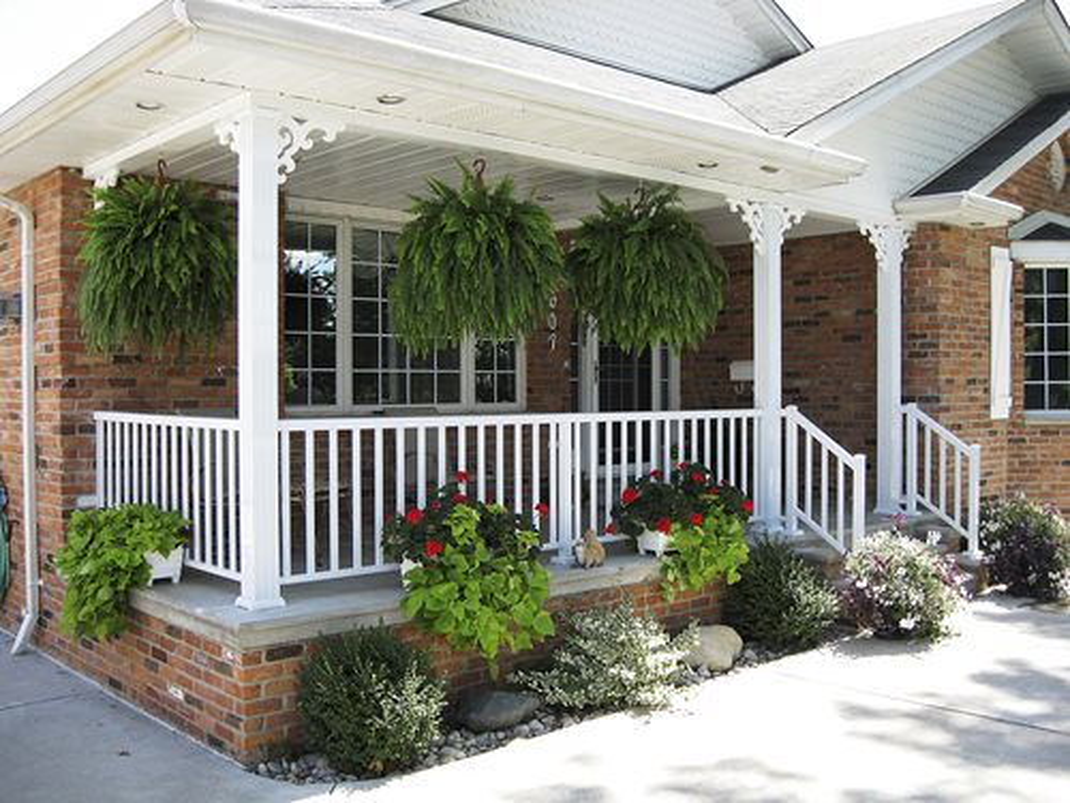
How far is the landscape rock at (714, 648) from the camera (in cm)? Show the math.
Edge pixels: (689, 647), (742, 647)
Physical span ≈ 31.0 cm
Apparent span = 742 - 689 = 53 px
Focal length ≈ 1060 px
Distance = focal length * physical span / apparent span = 1060 * 31.0 / 53 = 620.0 cm
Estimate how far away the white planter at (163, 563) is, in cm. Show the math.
Edge pixels: (176, 547), (176, 583)
Physical span ≈ 18.6 cm
Apparent span = 583 - 547 = 36 px
Distance = focal length * physical span / apparent span = 1060 * 18.6 / 36 = 547.7 cm
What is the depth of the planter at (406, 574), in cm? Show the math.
Edge pixels: (418, 562), (403, 587)
Physical span ≈ 14.4 cm
Apparent span = sqrt((418 - 403)^2 + (587 - 562)^2) = 29 px
Distance = focal length * physical span / apparent span = 1060 * 14.4 / 29 = 526.3 cm
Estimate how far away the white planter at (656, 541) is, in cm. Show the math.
Edge pixels: (636, 541), (672, 541)
Physical span ≈ 21.8 cm
Apparent span = 672 - 636 = 36 px
Distance = focal length * physical span / apparent span = 1060 * 21.8 / 36 = 641.9 cm
